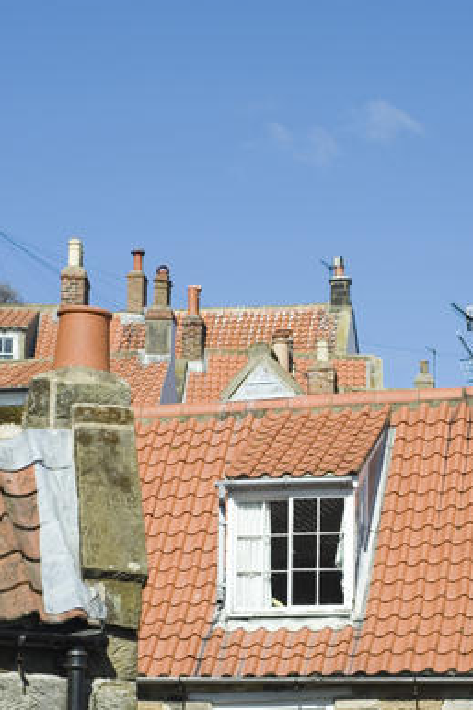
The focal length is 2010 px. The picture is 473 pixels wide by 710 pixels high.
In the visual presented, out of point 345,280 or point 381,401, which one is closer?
point 381,401

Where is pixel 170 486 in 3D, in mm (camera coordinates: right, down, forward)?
(-728, 1445, 22085)

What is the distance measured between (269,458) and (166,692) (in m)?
2.75

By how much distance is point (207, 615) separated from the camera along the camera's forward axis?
2067cm

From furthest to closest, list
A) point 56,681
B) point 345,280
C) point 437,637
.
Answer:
point 345,280 > point 437,637 > point 56,681

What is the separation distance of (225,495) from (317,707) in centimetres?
271

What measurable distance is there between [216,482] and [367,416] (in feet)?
5.92

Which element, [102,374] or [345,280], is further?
[345,280]

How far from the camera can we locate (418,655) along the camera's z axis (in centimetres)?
1931

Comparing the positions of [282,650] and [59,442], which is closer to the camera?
[59,442]

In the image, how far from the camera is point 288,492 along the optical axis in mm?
21026

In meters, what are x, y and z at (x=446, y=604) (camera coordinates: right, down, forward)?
(2.08, 2.47, 19.84)

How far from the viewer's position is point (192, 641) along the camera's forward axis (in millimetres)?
20345

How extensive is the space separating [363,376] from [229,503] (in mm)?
29384

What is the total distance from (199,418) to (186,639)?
10.9 feet

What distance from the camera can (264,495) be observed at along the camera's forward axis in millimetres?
21107

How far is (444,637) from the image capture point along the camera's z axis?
19.4 metres

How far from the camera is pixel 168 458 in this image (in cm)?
2243

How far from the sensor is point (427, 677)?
62.7 feet

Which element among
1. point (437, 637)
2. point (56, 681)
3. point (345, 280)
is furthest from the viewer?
point (345, 280)

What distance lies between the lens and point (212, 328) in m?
56.1

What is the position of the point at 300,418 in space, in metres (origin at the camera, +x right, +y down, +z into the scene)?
(0.71, 0.70, 22.33)

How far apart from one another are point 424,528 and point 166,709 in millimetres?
3257
